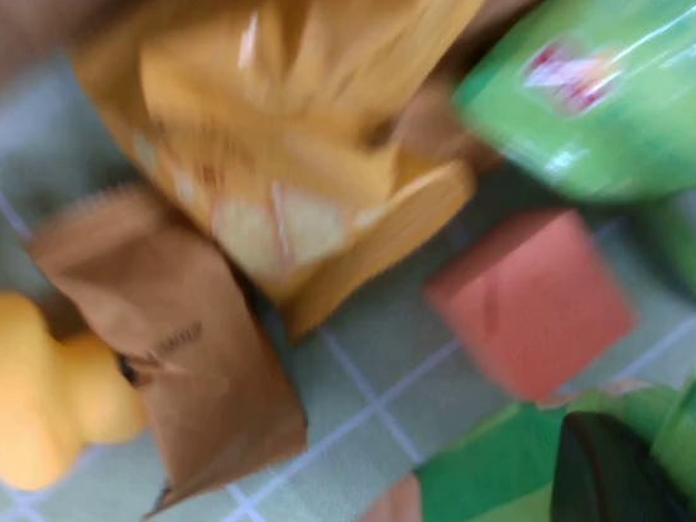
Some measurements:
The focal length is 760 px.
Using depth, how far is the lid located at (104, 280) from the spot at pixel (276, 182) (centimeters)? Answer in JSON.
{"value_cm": null}
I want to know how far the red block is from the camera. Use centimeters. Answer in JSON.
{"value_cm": 20.9}
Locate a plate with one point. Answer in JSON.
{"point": null}
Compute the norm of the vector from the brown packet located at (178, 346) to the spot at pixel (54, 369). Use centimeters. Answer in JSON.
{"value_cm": 3.1}
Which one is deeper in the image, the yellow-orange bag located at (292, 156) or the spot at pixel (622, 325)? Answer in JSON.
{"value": "spot at pixel (622, 325)"}
